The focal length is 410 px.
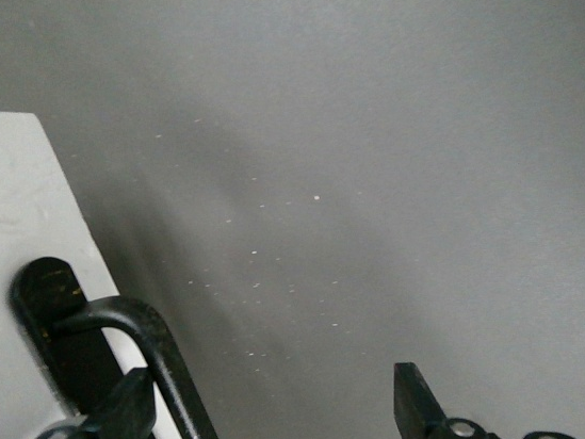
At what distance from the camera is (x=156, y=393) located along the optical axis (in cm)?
16.7

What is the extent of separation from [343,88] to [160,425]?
0.698 feet

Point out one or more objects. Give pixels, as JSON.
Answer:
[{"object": "black wire handle", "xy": [162, 370]}]

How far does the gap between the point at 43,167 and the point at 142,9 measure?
0.140 meters

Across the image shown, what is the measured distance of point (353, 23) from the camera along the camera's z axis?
255 millimetres

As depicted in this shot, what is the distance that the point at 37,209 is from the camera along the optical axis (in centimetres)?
17.1

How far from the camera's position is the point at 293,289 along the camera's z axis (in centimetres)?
29.7

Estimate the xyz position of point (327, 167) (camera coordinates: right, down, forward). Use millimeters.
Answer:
(23, -34, 276)

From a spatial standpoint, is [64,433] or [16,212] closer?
[64,433]

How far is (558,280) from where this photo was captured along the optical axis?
278mm

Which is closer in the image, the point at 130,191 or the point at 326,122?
the point at 326,122

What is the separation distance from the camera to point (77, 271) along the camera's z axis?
177 mm

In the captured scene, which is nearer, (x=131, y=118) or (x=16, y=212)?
(x=16, y=212)

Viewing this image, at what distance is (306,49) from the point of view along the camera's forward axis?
26.1 centimetres

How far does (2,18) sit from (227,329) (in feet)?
0.835

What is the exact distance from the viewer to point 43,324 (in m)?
0.151

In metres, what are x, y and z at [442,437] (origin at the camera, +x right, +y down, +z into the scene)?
(0.038, 0.055, 0.101)

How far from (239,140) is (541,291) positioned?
0.233 m
